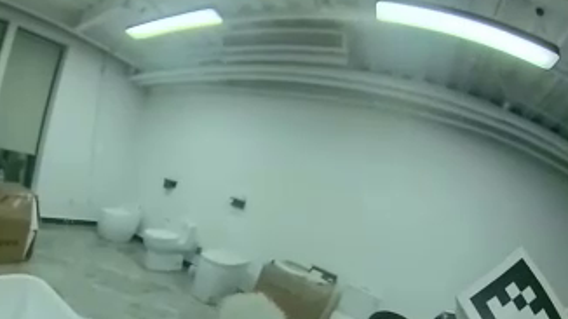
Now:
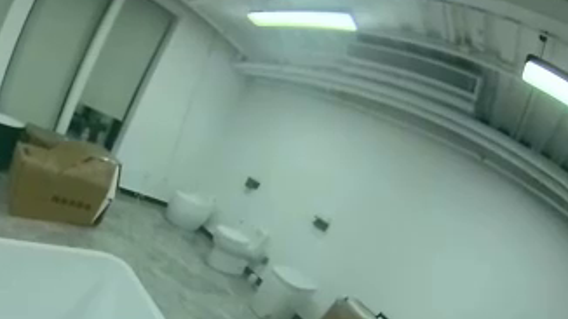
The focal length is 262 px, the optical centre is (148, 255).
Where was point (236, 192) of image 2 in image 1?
[157, 195]
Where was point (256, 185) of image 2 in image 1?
[174, 184]
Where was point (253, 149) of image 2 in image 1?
[163, 151]
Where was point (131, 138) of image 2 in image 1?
[47, 169]
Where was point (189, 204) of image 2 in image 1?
[117, 218]
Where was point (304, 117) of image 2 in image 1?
[201, 112]
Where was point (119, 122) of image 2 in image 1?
[33, 157]
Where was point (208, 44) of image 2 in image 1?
[100, 65]
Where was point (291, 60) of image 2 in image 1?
[178, 62]
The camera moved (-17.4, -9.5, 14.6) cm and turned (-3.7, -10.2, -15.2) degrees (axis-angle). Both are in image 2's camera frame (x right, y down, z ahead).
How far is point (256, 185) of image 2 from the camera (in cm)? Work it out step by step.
In image 1: (174, 184)
Lens distortion: too large to triangulate
Depth ≈ 341.4 cm
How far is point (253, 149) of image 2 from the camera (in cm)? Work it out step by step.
In image 1: (163, 151)
Lens distortion: too large to triangulate
Depth ≈ 351.2 cm
